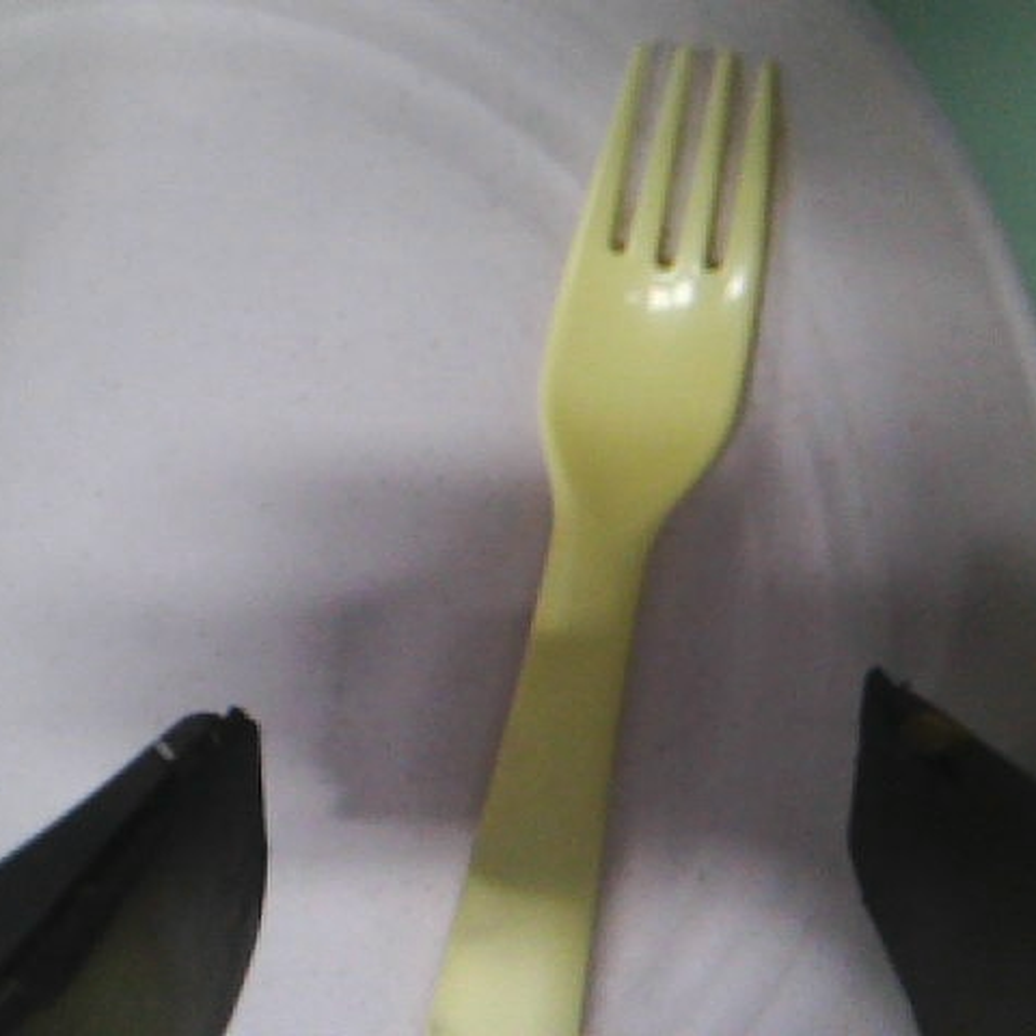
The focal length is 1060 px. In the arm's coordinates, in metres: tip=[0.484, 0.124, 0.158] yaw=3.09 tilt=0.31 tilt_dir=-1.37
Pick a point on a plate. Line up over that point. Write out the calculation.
Plate: pixel (195, 441)
Going straight down, the gripper lands at: (568, 730)
Gap right in the picture: about -0.050 m
Gap up in the picture: about 0.038 m
Picture right, in the arm's axes = (cos(yaw), sin(yaw)) = (cos(3.09), sin(3.09)) = (-0.999, 0.052)
Picture up, in the arm's axes = (-sin(yaw), cos(yaw)) = (-0.052, -0.999)
Move = gap right * picture right + gap up * picture up = -0.050 * (-0.999, 0.052) + 0.038 * (-0.052, -0.999) = (0.048, -0.041) m
Target = tip + move = (0.484, 0.124) + (0.048, -0.041) = (0.532, 0.083) m
Length of the move = sqrt(0.048^2 + (-0.041)^2) = 0.063 m
Lined up before moving (within 0.02 m)? 0.063 >= 0.02, so no
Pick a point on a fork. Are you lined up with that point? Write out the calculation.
Fork: pixel (655, 322)
Going straight down, the gripper lands at: (568, 730)
Gap right in the picture: about 0.012 m
Gap up in the picture: about 0.052 m
Picture right, in the arm's axes = (cos(yaw), sin(yaw)) = (cos(3.09), sin(3.09)) = (-0.999, 0.052)
Picture up, in the arm's axes = (-sin(yaw), cos(yaw)) = (-0.052, -0.999)
Move = gap right * picture right + gap up * picture up = 0.012 * (-0.999, 0.052) + 0.052 * (-0.052, -0.999) = (-0.015, -0.051) m
Target = tip + move = (0.484, 0.124) + (-0.015, -0.051) = (0.469, 0.073) m
Length of the move = sqrt((-0.015)^2 + (-0.051)^2) = 0.053 m
Lined up (within 0.02 m)? 0.053 >= 0.02, so no
